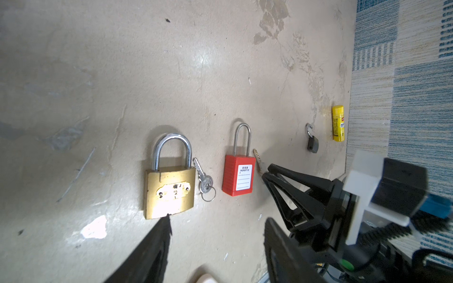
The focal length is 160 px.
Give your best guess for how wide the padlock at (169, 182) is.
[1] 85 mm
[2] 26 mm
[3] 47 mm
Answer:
3
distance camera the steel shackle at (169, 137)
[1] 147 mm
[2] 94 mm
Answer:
1
